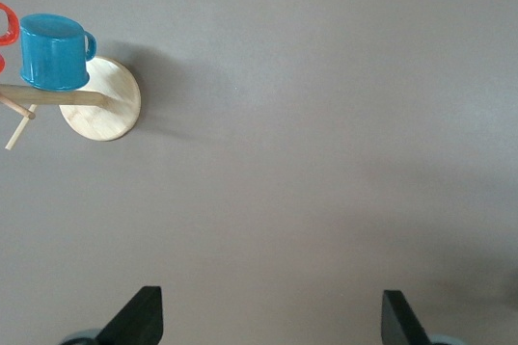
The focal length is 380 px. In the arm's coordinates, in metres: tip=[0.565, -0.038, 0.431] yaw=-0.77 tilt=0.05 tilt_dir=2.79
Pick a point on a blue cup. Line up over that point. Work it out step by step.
Blue cup: pixel (54, 52)
Where the gripper would land: (303, 178)
Error right in the picture ≈ -0.284 m
Error up in the picture ≈ 0.174 m
Picture right, in the arm's axes = (cos(yaw), sin(yaw)) = (cos(-0.77), sin(-0.77)) = (0.718, -0.696)
Picture up, in the arm's axes = (-sin(yaw), cos(yaw)) = (0.696, 0.718)
Move = error right × picture right + error up × picture up = -0.284 × (0.718, -0.696) + 0.174 × (0.696, 0.718) = (-0.083, 0.323) m
Target = tip + move = (0.565, -0.038) + (-0.083, 0.323) = (0.482, 0.285) m
Distance to move = √((-0.083)² + 0.323²) = 0.333 m
Lined up before moving (within 0.02 m)? 0.333 ≥ 0.02, so no
